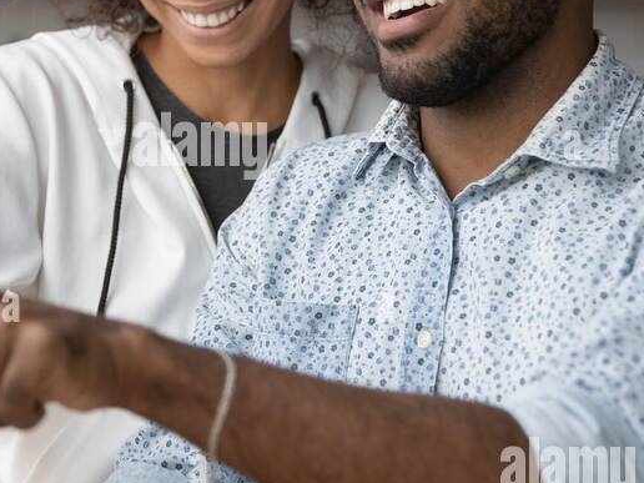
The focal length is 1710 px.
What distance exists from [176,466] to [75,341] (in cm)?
48

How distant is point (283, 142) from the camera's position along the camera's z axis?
172 cm

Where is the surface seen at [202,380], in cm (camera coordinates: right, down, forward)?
(-6, 7, 89)

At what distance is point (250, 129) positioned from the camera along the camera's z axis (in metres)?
1.74

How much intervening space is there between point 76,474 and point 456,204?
17.9 inches

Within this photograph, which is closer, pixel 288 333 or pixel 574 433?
pixel 574 433

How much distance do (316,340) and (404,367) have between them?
0.10 meters

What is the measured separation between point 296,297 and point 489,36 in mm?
257

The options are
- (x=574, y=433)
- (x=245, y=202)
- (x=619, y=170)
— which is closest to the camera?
(x=574, y=433)

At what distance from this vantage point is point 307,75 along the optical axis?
1.80 m

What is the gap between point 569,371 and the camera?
1014mm

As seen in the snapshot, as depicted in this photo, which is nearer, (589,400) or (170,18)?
(589,400)

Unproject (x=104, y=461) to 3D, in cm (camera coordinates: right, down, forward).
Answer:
(-20, 20, 153)

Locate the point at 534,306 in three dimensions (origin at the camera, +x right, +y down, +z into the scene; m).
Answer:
(0.15, 0.05, 1.22)

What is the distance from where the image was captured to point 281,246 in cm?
141

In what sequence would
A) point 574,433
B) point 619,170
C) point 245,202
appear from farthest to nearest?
point 245,202 → point 619,170 → point 574,433

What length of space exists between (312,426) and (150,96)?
2.84 feet

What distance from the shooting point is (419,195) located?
1353mm

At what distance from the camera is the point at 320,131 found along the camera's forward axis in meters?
1.74

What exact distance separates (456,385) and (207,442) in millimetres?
382

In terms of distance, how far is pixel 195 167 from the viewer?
5.60ft

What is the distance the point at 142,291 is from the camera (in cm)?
160

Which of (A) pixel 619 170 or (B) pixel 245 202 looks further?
(B) pixel 245 202
